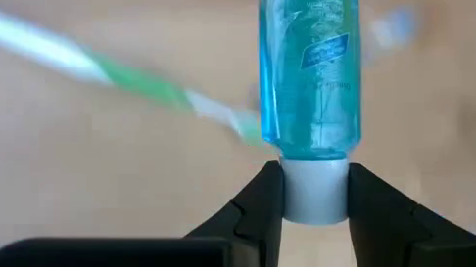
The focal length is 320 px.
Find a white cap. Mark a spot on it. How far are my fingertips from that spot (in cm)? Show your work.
Where the fingertips would meet: pixel (312, 176), depth: about 11.0 cm
White cap: pixel (315, 178), depth: about 9.5 cm
Forward = object depth - fingertip depth = 9.5 - 11.0 = -1.5 cm
Right of the fingertips: about 0.0 cm
Down from the fingertips: about -0.2 cm
Straight-line distance = sqrt(forward^2 + right^2 + down^2) = sqrt((-1.5)^2 + 0.0^2 + (-0.2)^2) = 1.5 cm
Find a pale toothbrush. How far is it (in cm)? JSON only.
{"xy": [55, 51], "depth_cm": 15.8}
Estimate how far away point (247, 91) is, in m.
0.229
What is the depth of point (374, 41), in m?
0.304
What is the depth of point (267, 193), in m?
0.079
